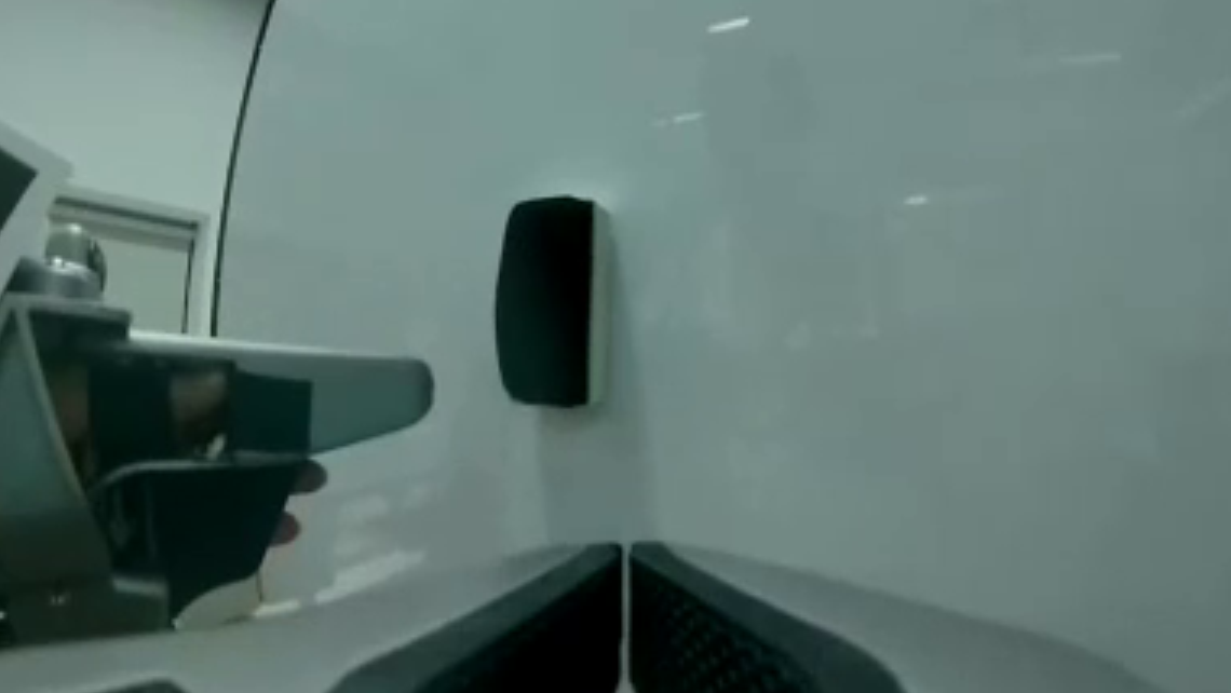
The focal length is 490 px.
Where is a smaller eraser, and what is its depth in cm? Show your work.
Pixel: (545, 306)
Endpoints: (540, 406), (548, 199)
Span in the image = sqrt((548 - 540)**2 + (406 - 199)**2) = 207 px
True span ~ 10.8 cm
Distance = focal length * true span / span in the image = 490 * 10.8 / 207 = 25.6 cm
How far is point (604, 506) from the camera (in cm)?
25.3
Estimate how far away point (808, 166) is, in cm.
22.5
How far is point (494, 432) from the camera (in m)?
0.292
